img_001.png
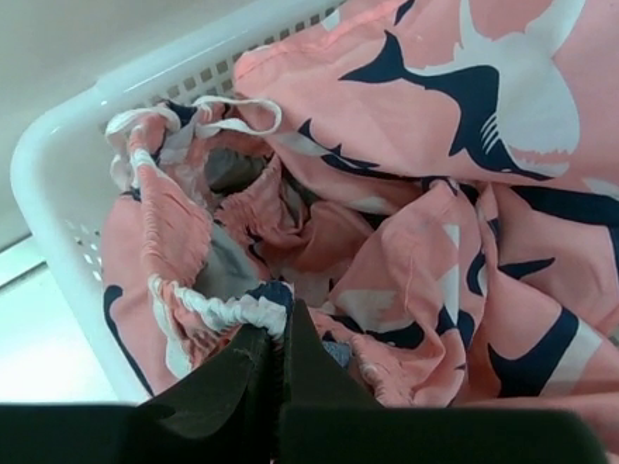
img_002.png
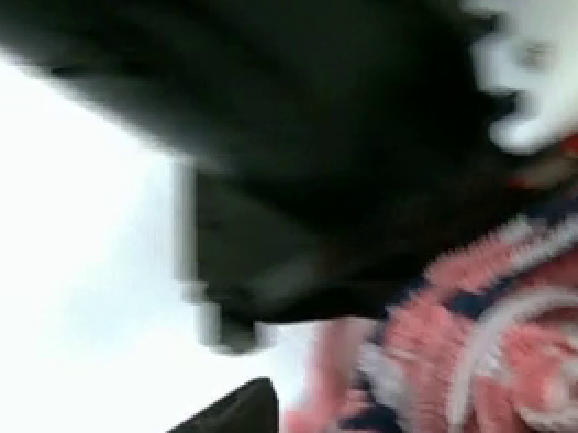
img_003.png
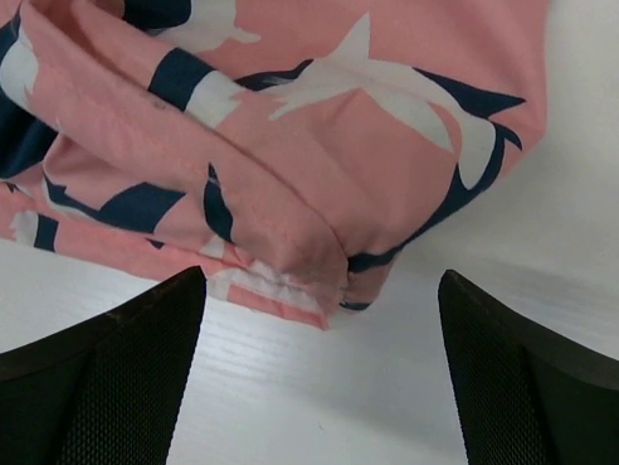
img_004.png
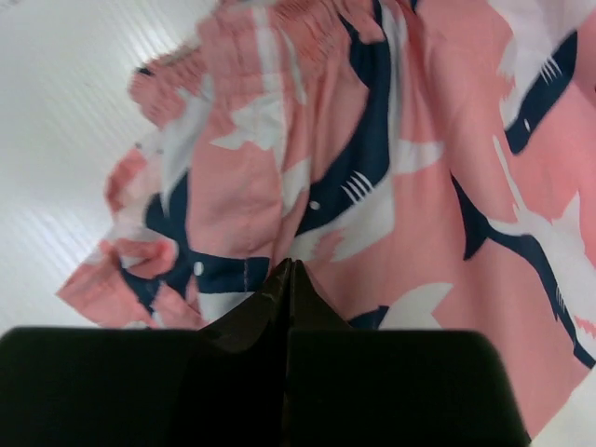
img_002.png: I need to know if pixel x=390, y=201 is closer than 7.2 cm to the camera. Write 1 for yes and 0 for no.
0
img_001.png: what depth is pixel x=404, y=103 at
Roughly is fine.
26 cm
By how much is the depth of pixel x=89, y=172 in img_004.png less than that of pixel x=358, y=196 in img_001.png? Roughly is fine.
13 cm
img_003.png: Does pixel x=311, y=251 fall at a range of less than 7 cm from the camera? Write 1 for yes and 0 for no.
0
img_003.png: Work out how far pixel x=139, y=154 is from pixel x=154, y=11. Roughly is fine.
10 cm
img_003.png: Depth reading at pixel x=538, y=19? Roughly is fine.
17 cm
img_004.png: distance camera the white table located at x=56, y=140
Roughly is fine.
18 cm
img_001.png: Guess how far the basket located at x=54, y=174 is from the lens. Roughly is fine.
28 cm
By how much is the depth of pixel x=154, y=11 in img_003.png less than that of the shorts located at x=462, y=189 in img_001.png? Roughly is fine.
7 cm
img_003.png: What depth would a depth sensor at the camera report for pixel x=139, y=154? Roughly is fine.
13 cm
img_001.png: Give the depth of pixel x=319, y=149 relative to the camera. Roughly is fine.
29 cm
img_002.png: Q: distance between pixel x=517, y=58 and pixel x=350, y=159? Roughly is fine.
4 cm
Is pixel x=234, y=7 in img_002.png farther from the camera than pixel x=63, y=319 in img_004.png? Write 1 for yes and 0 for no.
0
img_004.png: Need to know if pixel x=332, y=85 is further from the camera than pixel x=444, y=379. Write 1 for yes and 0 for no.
1
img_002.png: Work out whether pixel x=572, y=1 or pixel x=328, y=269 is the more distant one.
pixel x=328, y=269
